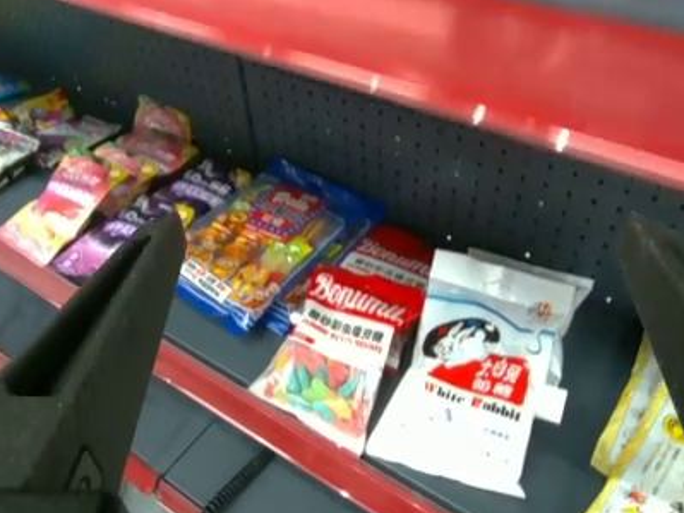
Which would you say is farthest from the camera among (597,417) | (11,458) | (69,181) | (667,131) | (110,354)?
(69,181)

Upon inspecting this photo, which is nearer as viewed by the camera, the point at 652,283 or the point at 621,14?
the point at 652,283

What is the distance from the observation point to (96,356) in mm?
85

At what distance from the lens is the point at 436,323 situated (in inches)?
21.57

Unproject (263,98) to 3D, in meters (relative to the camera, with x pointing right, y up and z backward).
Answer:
(-0.098, 0.199, -0.717)

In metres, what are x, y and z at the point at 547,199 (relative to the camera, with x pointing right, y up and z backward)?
(0.214, 0.058, -0.576)

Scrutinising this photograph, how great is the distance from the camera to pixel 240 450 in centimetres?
89.0

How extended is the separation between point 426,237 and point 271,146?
0.243 m

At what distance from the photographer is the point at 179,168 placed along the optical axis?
2.679 ft

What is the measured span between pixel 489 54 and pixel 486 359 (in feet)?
1.244

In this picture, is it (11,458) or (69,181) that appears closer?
(11,458)

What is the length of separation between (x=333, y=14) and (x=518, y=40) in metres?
0.071

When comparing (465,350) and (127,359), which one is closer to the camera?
(127,359)

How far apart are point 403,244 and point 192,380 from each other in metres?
0.285

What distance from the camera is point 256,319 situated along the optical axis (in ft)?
1.938

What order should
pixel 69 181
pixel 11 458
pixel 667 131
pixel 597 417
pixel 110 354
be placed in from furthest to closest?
pixel 69 181, pixel 597 417, pixel 667 131, pixel 110 354, pixel 11 458

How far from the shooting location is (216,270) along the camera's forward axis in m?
0.632

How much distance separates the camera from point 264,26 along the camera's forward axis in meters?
0.229

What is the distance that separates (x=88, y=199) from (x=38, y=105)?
34.5 centimetres

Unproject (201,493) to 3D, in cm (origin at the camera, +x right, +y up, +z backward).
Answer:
(-21.2, -36.1, -86.4)

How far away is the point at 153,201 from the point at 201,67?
188mm

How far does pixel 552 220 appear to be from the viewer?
0.587 m

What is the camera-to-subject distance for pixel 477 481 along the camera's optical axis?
1.574 ft
